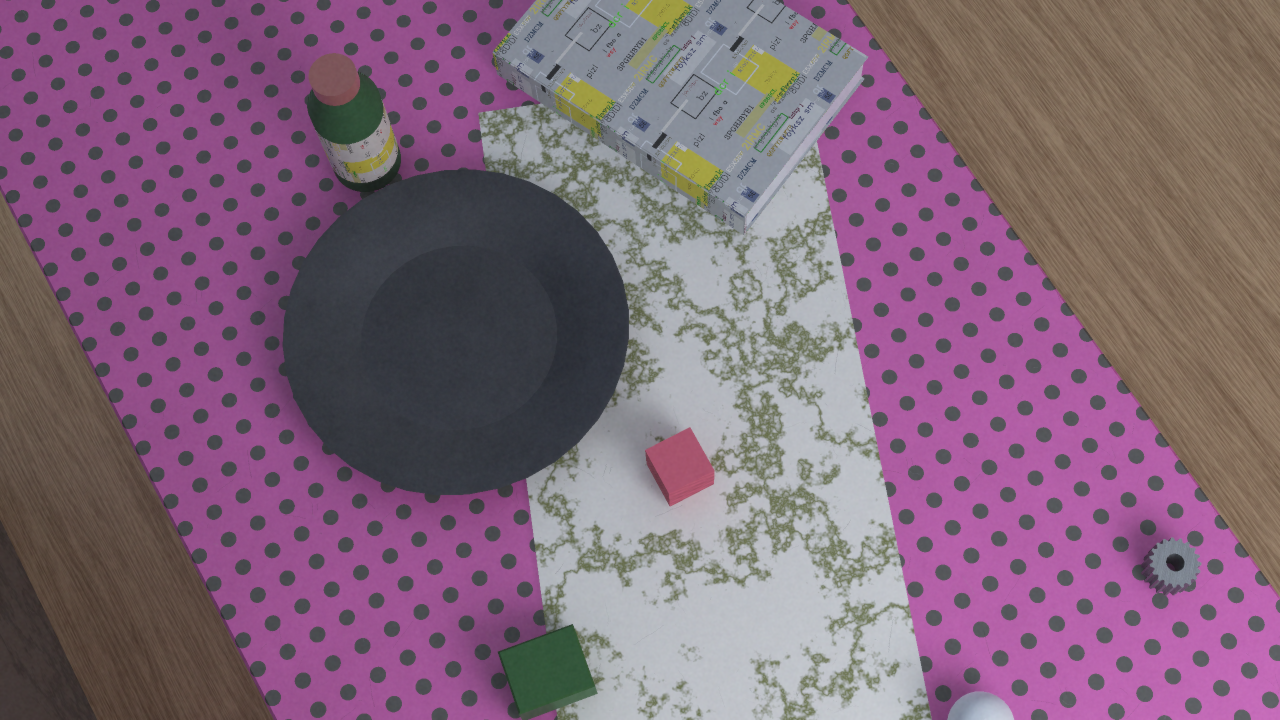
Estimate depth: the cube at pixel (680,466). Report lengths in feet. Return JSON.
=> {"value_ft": 3.8}
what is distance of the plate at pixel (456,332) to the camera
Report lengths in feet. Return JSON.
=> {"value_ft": 4.0}
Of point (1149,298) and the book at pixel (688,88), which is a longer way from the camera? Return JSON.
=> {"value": "point (1149,298)"}
